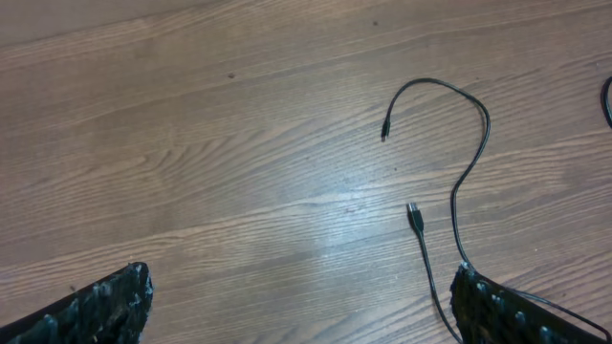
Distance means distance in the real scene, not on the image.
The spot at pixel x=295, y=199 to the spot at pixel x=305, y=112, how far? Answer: Taking depth into account, the spot at pixel x=295, y=199 and the spot at pixel x=305, y=112 are 13.8 cm apart.
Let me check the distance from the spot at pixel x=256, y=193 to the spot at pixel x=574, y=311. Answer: The spot at pixel x=574, y=311 lies at a distance from the spot at pixel x=256, y=193 of about 45.3 cm.
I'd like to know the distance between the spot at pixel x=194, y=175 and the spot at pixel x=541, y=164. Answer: From the spot at pixel x=194, y=175 to the spot at pixel x=541, y=164 it is 51.4 cm.
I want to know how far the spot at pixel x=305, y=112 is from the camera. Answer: From the viewpoint of this photo, the spot at pixel x=305, y=112 is 48.5 cm away.
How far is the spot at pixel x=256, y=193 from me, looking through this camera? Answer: The spot at pixel x=256, y=193 appears at a camera distance of 45.4 cm.
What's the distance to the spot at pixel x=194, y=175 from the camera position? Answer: The picture puts the spot at pixel x=194, y=175 at a depth of 46.4 cm.
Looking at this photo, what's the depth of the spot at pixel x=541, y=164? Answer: The camera's distance to the spot at pixel x=541, y=164 comes out to 45.4 cm.
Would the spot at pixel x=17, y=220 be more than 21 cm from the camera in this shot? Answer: yes
